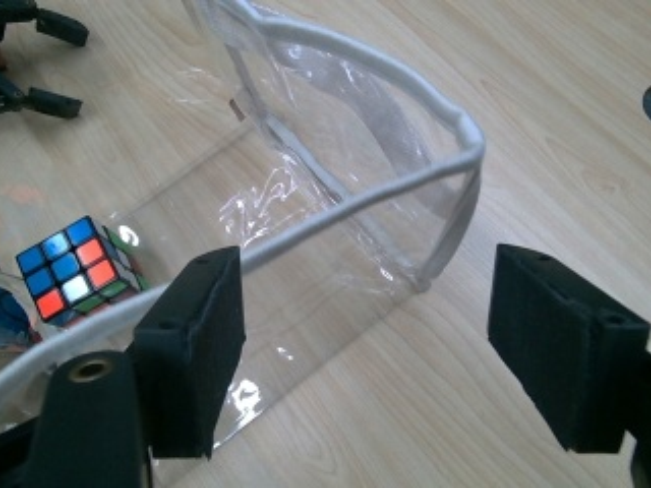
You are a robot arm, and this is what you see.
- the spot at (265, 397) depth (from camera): 0.32 metres.
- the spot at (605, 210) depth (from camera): 0.34 metres.
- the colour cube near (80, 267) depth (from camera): 0.30 metres.
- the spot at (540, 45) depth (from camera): 0.39 metres.
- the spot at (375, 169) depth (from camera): 0.36 metres.
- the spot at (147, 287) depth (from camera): 0.34 metres.
